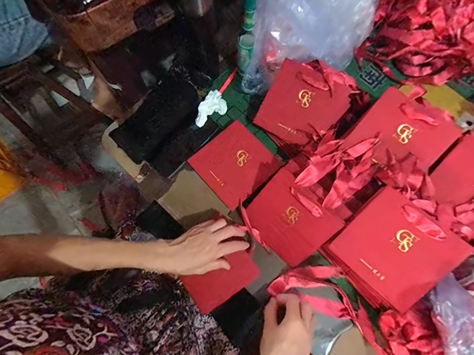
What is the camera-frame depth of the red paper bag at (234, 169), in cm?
49.9
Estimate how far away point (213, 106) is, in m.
0.52
